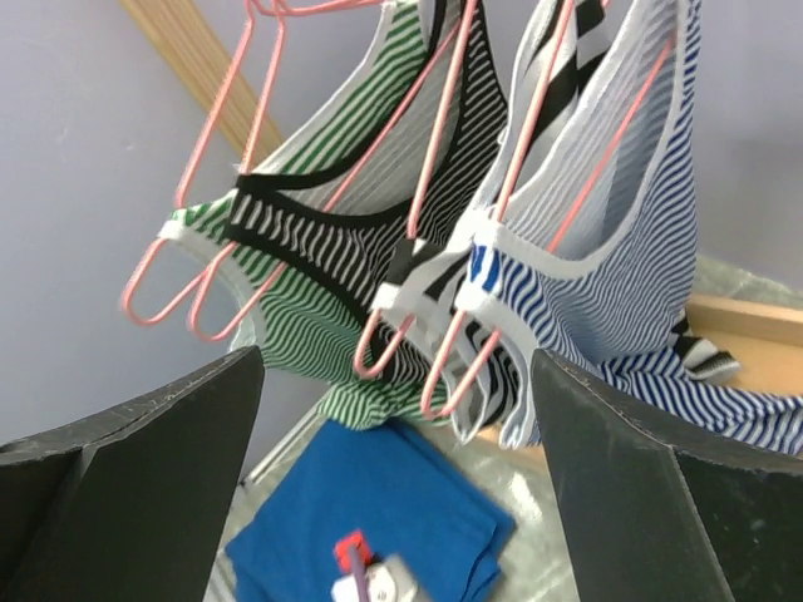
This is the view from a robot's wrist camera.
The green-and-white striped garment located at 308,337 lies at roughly forty-eight centimetres from the camera.
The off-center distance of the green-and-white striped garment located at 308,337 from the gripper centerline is ten centimetres to the left.
